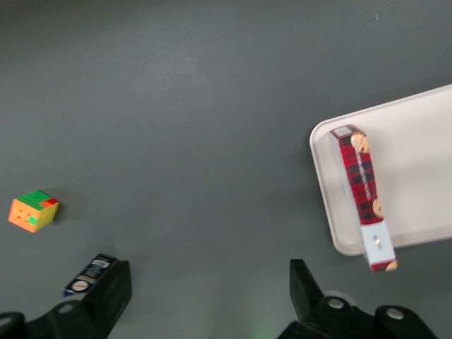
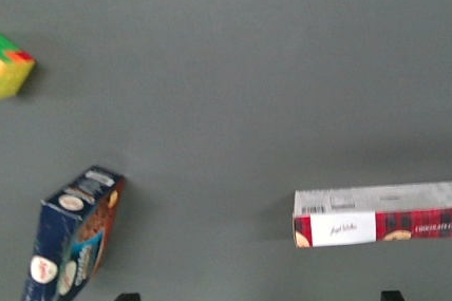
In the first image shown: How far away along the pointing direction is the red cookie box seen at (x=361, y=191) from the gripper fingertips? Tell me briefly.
About 8.9 inches.

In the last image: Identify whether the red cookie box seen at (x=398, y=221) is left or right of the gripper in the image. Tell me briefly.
Right!

